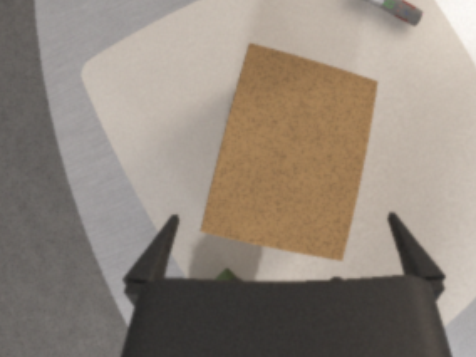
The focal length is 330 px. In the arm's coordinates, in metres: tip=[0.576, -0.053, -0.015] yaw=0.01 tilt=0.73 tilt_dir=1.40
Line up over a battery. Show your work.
Battery: pixel (391, 4)
Where the gripper would land, going straight down: (272, 212)
Offset right in the picture ≈ 0.137 m
Offset up in the picture ≈ 0.202 m
Picture right, in the arm's axes = (cos(yaw), sin(yaw)) = (cos(0.01), sin(0.01)) = (1.000, 0.010)
Picture up, in the arm's axes = (-sin(yaw), cos(yaw)) = (-0.010, 1.000)
Move = offset right · picture right + offset up · picture up = 0.137 · (1.000, 0.010) + 0.202 · (-0.010, 1.000) = (0.135, 0.203) m
Goal = tip + move = (0.576, -0.053) + (0.135, 0.203) = (0.711, 0.150) m
Length of the move = √(0.135² + 0.203²) = 0.244 m
Lined up before moving (within 0.02 m)? 0.244 ≥ 0.02, so no
